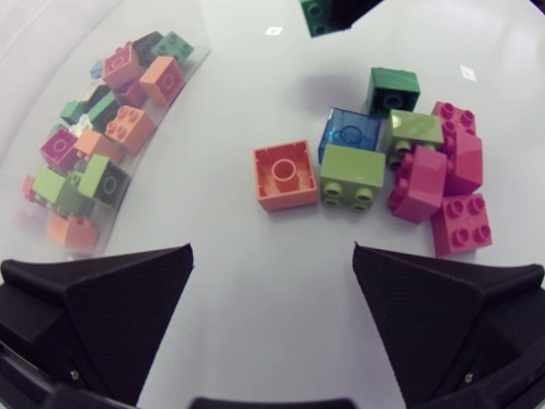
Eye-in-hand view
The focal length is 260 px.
- Camera distance of the blue brick at 353,131?
- 13.9 cm
- How far into the scene is the surface at 439,97, counting from the camera?
- 16.0 cm
- Along the viewing direction, how far away is the dark green brick at 393,89?
- 13.3 cm
- How long would a straight line from the lime brick at 351,174 to the dark green brick at 393,89 be?
- 6.7 cm
- Estimate how far from the lens the lime brick at 351,174 is.
- 11.9 cm
- Okay, the surface at 192,156 versus the orange brick at 285,175: which one's closer to the camera?
- the orange brick at 285,175
- Camera distance of the surface at 475,157?
- 11.0 cm
